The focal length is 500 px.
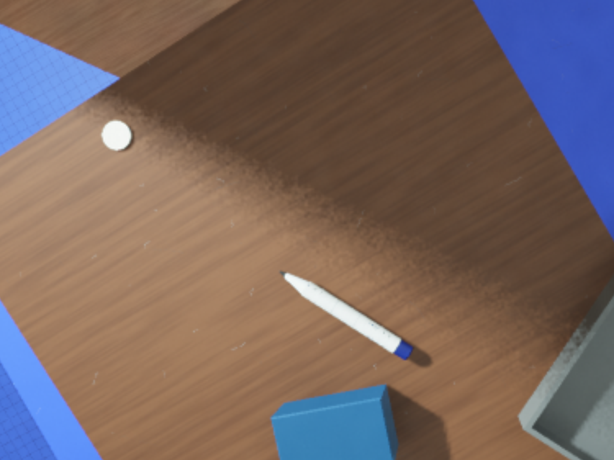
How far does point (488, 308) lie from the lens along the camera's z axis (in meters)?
0.357

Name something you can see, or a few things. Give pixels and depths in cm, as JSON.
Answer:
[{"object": "coin", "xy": [117, 135], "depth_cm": 43.4}, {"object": "marker", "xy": [351, 316], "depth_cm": 37.5}, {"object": "block", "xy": [336, 432], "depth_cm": 35.8}]

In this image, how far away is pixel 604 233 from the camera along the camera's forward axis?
333 mm

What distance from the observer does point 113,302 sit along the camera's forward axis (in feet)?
1.441

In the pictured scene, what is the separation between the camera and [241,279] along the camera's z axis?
1.347ft

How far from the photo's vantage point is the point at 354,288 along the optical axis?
15.20 inches

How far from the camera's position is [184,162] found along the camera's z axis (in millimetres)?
422
